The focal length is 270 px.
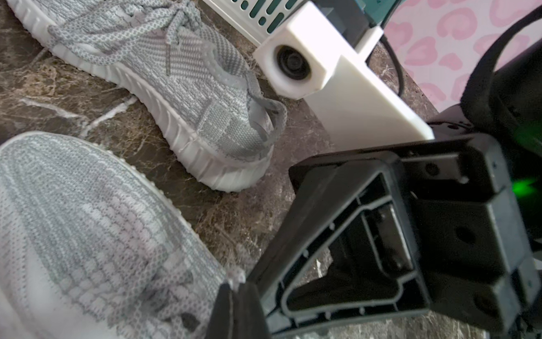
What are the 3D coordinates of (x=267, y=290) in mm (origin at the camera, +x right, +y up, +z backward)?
(-2, -40, -104)

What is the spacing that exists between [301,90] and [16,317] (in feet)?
0.493

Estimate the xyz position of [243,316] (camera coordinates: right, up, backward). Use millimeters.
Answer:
(-8, -38, -80)

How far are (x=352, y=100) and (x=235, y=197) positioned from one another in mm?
128

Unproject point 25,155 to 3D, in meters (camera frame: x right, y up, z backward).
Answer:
(-0.121, 0.006, -0.121)

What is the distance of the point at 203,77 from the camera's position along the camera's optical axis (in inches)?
6.10

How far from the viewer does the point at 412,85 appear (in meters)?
0.526

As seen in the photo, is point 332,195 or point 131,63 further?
point 131,63

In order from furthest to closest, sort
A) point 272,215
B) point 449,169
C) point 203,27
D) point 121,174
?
point 272,215
point 203,27
point 121,174
point 449,169

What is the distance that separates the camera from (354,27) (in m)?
0.122

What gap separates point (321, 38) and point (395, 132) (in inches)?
2.08

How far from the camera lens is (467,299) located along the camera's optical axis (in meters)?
0.124

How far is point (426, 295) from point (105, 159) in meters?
0.166

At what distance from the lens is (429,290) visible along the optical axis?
5.19 inches

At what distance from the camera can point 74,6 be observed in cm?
15.4

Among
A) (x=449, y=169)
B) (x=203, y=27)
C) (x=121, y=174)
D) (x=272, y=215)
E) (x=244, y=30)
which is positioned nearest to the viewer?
(x=449, y=169)

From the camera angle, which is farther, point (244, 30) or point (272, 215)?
point (244, 30)

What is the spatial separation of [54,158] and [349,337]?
0.820ft

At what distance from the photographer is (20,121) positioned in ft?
0.489

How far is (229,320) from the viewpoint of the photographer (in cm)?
7.8

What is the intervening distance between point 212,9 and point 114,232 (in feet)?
0.796

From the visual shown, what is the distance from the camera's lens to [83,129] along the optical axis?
16.9 cm

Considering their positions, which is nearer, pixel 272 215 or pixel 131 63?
pixel 131 63
